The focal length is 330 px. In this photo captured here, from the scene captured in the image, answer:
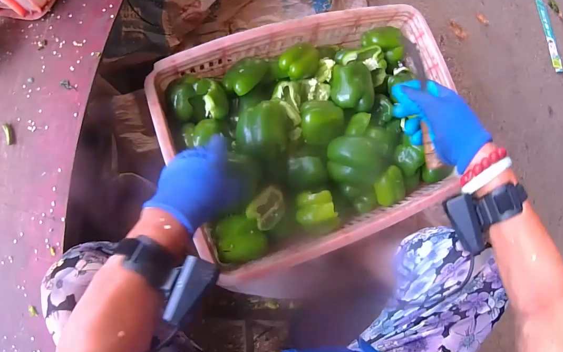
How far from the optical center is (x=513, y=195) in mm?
278

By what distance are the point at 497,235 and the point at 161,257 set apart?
1.141ft

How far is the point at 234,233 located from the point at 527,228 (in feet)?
1.29

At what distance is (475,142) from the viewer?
1.036 feet

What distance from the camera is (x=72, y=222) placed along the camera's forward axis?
2.200 ft

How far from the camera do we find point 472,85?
867 mm

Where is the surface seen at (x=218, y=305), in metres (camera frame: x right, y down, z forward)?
(-0.149, 0.306, 0.713)

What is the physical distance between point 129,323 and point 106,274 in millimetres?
48

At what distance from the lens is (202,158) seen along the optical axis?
362 millimetres

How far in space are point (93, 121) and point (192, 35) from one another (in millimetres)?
310

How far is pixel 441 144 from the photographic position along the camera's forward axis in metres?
0.35

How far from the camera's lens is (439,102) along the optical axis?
0.35 m

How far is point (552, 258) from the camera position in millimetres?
240

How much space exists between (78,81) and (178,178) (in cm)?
20.3

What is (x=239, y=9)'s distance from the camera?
2.433 ft

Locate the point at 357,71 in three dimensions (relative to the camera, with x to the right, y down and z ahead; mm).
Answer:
(130, -179, 528)

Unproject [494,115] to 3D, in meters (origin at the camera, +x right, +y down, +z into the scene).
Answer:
(0.687, -0.199, 0.876)
